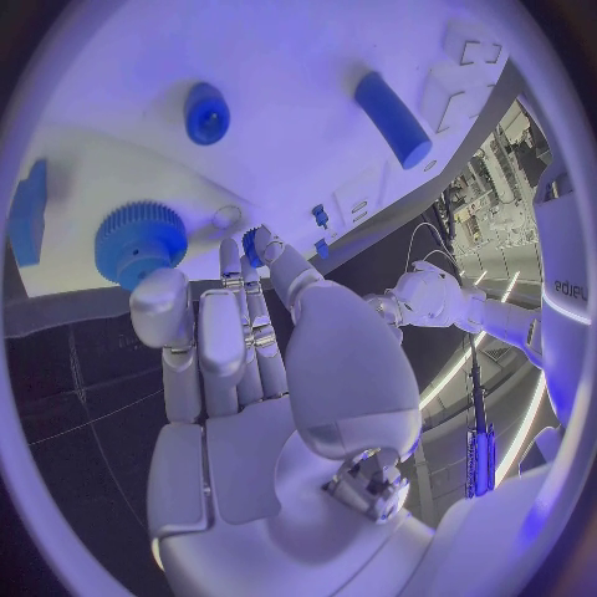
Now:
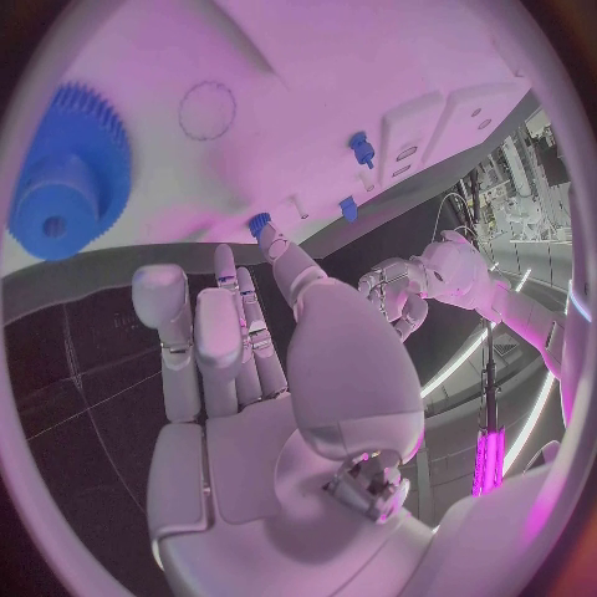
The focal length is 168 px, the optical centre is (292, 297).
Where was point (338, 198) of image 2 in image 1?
[313, 241]
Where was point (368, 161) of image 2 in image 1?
[324, 224]
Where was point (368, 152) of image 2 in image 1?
[324, 218]
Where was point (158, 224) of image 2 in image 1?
[189, 269]
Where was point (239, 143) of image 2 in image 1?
[242, 227]
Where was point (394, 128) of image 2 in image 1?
[342, 198]
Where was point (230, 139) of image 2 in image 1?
[237, 227]
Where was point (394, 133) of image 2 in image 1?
[343, 200]
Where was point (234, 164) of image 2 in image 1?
[239, 237]
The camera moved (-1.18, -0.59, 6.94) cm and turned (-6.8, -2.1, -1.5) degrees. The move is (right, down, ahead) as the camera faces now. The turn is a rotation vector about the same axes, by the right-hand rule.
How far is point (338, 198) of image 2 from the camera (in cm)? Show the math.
Same point in image 1: (313, 241)
Lens distortion: too large to triangulate
Estimated depth ≈ 19.7 cm
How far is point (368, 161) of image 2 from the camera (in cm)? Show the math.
Same point in image 1: (324, 224)
Lens distortion: too large to triangulate
Estimated depth ≈ 10.0 cm
